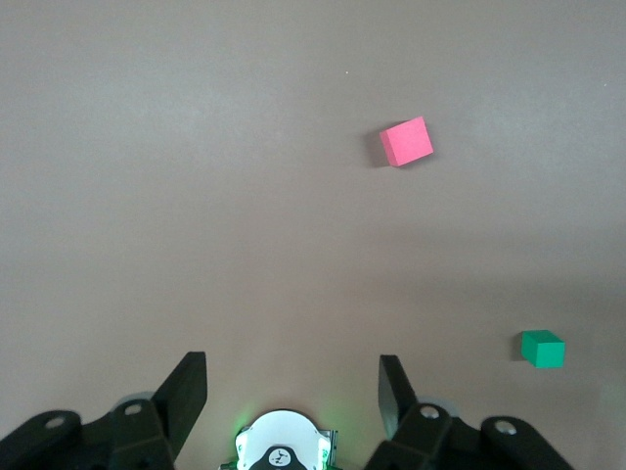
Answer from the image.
If I'm looking through this camera, how far away is the spot at pixel column 397, row 158?
Answer:
The depth is 594 mm.
If I'm looking through this camera, how far away is the spot at pixel column 420, row 48?
Answer:
The depth is 615 mm.
If I'm looking through this camera, how far away is the spot at pixel column 567, row 152?
Answer:
The depth is 651 mm.
If I'm looking through this camera, how far away is the spot at pixel column 73, row 183?
Answer:
The depth is 653 mm.
If I'm looking through this camera, how far away is the spot at pixel column 406, row 296?
Answer:
The depth is 703 mm.
